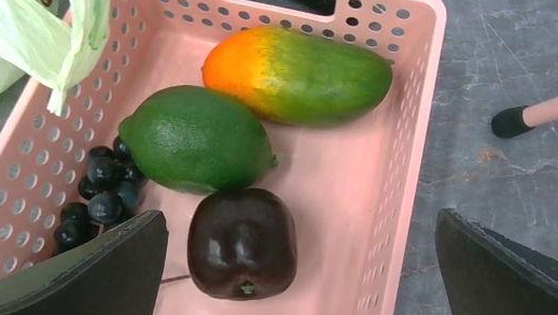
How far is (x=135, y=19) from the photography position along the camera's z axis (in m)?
0.330

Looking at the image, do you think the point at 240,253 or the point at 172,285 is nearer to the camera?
the point at 240,253

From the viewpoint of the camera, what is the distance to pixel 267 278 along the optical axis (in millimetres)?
245

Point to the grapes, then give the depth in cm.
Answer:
(100, 202), 27.1 cm

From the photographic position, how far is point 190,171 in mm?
262

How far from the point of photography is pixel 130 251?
120 millimetres

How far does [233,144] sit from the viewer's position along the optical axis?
0.869 ft

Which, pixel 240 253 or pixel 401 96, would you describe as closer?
pixel 240 253

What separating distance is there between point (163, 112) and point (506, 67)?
25.3cm

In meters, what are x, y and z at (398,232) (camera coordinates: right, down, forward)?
(0.056, 0.035, 0.213)

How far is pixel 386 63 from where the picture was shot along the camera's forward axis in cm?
29.9

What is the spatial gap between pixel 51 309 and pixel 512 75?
1.134 ft

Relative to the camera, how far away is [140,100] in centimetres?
34.1

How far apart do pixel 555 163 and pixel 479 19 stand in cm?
12.7

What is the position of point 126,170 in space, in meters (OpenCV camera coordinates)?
(-0.095, 0.008, 0.297)

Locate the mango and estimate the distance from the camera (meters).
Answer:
(297,72), 0.283 meters

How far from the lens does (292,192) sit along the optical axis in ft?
1.007

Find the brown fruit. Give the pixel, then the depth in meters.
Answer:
[241,243], 0.242 meters

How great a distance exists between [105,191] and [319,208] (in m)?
0.133

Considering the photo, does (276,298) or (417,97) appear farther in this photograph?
(276,298)

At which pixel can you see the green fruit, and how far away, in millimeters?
(196, 137), 260 millimeters
